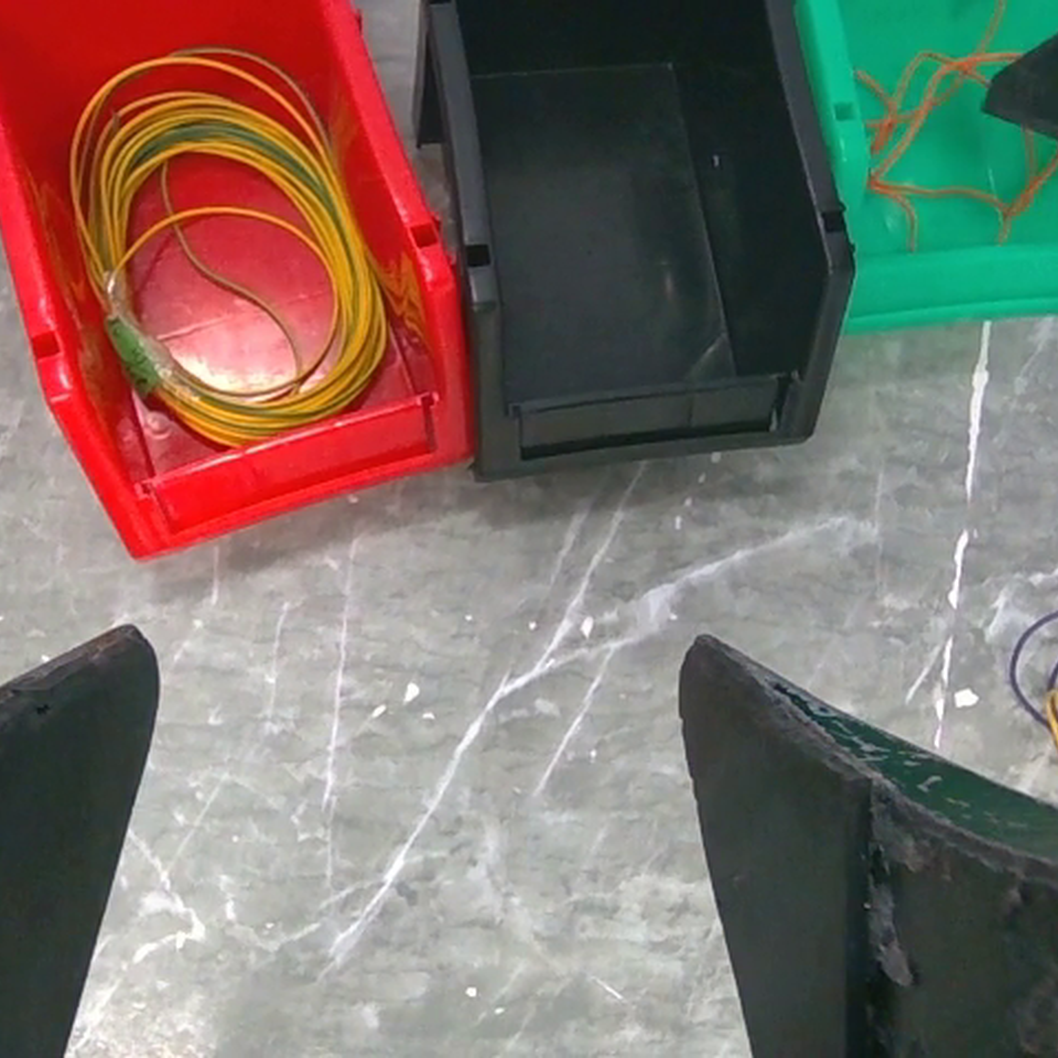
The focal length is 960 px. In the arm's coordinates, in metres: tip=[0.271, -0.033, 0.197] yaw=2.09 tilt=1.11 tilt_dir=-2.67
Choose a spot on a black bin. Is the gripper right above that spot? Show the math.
Black bin: at (653, 247)
Going straight down, the gripper lands at: (381, 700)
Offset right in the picture ≈ 0.101 m
Offset up in the picture ≈ 0.174 m
Picture right, in the arm's axes = (cos(yaw), sin(yaw)) = (cos(2.09), sin(2.09)) = (-0.496, 0.868)
Picture up, in the arm's axes = (-sin(yaw), cos(yaw)) = (-0.868, -0.496)
Move = offset right * picture right + offset up * picture up = 0.101 * (-0.496, 0.868) + 0.174 * (-0.868, -0.496) = (-0.201, 0.001) m
Goal = tip + move = (0.271, -0.033) + (-0.201, 0.001) = (0.070, -0.032) m
Length of the move = sqrt((-0.201)^2 + 0.001^2) = 0.201 m
Lined up (within 0.02 m)? 0.201 >= 0.02, so no
